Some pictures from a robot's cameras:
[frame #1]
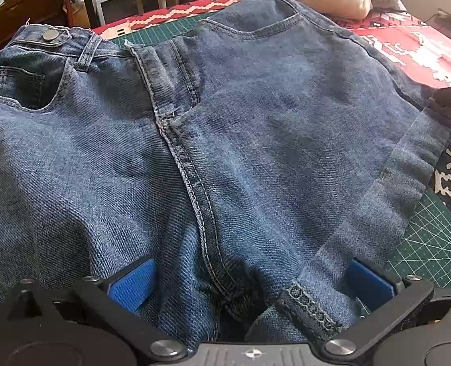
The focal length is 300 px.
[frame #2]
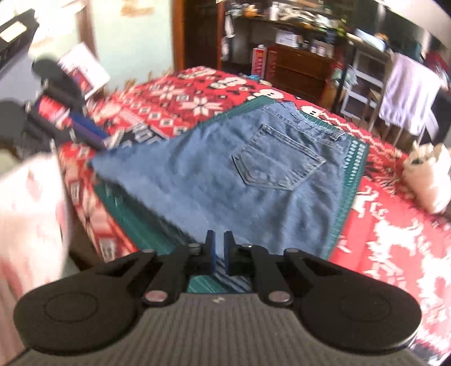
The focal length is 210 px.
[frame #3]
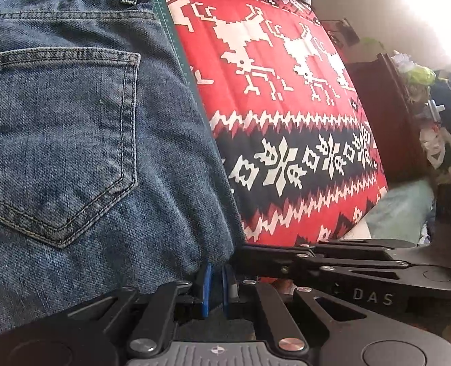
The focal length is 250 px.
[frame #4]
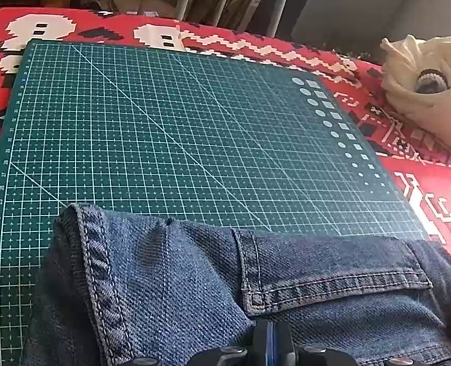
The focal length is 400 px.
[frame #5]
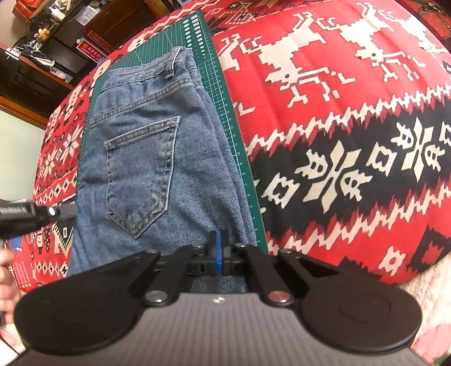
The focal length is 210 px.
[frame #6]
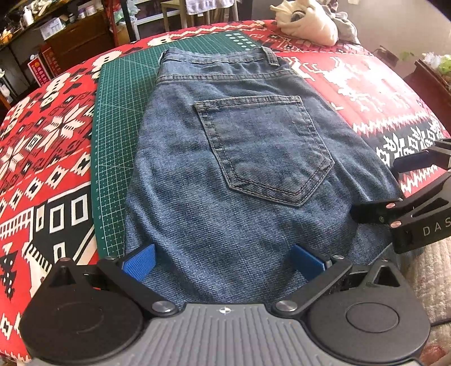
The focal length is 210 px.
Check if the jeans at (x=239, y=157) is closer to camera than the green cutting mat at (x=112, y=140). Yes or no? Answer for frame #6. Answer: Yes
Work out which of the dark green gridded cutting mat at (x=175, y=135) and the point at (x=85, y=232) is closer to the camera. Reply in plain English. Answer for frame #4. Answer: Between the dark green gridded cutting mat at (x=175, y=135) and the point at (x=85, y=232), the lens is nearest to the point at (x=85, y=232).
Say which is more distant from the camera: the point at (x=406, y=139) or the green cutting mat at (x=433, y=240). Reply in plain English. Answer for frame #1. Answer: Between the green cutting mat at (x=433, y=240) and the point at (x=406, y=139), the one that lies farther from the camera is the point at (x=406, y=139).
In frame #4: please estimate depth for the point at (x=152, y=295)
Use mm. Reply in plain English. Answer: The distance from the camera to the point at (x=152, y=295) comes out to 144 mm.
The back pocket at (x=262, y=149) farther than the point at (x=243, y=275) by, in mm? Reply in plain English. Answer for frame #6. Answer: The front-to-back separation from the point at (x=243, y=275) back to the back pocket at (x=262, y=149) is 37 mm.
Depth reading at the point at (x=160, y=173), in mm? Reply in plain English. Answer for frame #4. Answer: In camera coordinates, the point at (x=160, y=173) has a depth of 241 mm.
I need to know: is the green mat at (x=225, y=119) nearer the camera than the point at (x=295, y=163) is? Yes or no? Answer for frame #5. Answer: No
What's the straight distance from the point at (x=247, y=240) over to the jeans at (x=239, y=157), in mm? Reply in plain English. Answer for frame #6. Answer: A string stretched from the point at (x=247, y=240) to the jeans at (x=239, y=157) would measure 71 mm.
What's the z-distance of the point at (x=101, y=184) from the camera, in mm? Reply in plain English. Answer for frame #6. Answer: The distance from the camera to the point at (x=101, y=184) is 182 mm.
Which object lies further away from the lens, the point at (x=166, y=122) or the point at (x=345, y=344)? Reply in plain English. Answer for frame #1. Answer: Between the point at (x=166, y=122) and the point at (x=345, y=344), the greater distance from the camera belongs to the point at (x=166, y=122).
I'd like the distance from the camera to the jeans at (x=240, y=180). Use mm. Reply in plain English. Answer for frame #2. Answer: The camera sees the jeans at (x=240, y=180) at a depth of 266 mm.
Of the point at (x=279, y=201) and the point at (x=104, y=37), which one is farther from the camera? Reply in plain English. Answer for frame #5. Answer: Measured from the camera, the farther of the point at (x=104, y=37) and the point at (x=279, y=201) is the point at (x=104, y=37).
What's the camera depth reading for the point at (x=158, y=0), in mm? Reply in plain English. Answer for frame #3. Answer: From the lens, the point at (x=158, y=0) is about 205 mm away.
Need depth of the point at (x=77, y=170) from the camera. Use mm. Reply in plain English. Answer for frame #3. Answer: The point at (x=77, y=170) appears at a camera distance of 123 mm.
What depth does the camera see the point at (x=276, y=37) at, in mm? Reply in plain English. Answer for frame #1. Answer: Looking through the camera, the point at (x=276, y=37) is about 261 mm away.
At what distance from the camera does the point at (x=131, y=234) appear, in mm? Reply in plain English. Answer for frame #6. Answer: The camera sees the point at (x=131, y=234) at a depth of 144 mm.
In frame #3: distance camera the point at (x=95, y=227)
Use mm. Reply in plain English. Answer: The range from the camera to the point at (x=95, y=227) is 124 mm.
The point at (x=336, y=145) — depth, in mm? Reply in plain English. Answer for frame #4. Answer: The point at (x=336, y=145) appears at a camera distance of 330 mm.
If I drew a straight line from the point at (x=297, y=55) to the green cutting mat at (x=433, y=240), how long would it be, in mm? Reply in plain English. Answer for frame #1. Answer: The vector from the point at (x=297, y=55) to the green cutting mat at (x=433, y=240) has a length of 198 mm.
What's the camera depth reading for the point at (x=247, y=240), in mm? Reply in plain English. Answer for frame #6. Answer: The depth of the point at (x=247, y=240) is 150 mm.
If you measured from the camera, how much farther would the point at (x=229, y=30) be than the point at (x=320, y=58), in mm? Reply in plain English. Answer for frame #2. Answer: Relative to the camera, the point at (x=229, y=30) is deeper than the point at (x=320, y=58) by 231 mm.
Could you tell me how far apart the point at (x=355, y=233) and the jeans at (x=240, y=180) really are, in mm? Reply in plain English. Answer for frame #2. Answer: A straight line from the point at (x=355, y=233) to the jeans at (x=240, y=180) would be 174 mm long.
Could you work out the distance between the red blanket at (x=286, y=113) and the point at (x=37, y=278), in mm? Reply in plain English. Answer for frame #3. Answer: Between the red blanket at (x=286, y=113) and the point at (x=37, y=278), the distance is 263 mm.
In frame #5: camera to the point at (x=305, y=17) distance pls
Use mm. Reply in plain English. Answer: The distance from the camera to the point at (x=305, y=17) comes out to 201 mm.
